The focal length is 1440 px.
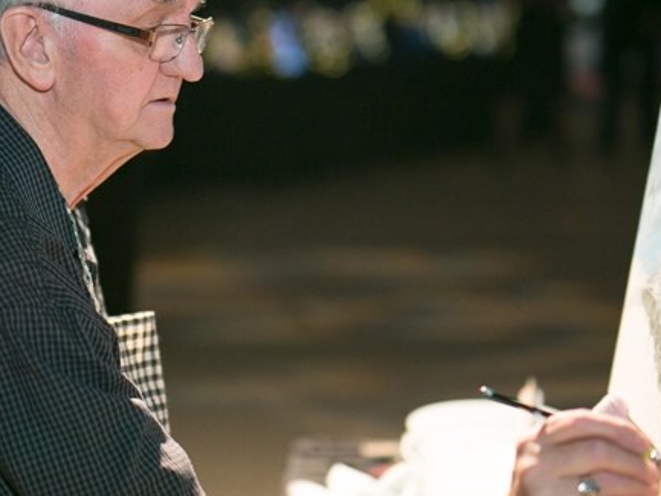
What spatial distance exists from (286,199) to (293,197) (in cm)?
7

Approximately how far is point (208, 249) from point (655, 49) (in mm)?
4508

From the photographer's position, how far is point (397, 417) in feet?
13.4

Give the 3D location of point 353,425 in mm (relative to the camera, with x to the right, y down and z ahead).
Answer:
(64, 496, 4024)

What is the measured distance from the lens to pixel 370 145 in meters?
10.1

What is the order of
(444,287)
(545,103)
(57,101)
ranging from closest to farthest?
(57,101)
(444,287)
(545,103)

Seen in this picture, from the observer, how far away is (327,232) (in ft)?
23.9

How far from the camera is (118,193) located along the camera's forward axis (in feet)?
10.3

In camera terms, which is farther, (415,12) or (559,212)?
(415,12)

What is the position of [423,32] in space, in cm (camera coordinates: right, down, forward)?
(70, -162, 1090)

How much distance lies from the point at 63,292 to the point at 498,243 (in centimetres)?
580

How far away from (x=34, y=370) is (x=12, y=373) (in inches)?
0.8

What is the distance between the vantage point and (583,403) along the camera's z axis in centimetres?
421

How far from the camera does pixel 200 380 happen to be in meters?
4.46

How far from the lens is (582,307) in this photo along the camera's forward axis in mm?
5475

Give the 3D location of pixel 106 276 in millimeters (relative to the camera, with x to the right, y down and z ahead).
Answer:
(-492, 63, 3133)

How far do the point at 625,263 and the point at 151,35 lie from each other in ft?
17.0

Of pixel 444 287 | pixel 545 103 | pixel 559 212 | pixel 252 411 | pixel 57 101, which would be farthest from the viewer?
pixel 545 103

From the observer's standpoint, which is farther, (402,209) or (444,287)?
(402,209)

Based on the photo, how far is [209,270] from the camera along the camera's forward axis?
6.24 m

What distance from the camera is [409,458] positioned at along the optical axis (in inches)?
75.6

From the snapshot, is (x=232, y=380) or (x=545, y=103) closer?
(x=232, y=380)

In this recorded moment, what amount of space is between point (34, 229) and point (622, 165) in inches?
352
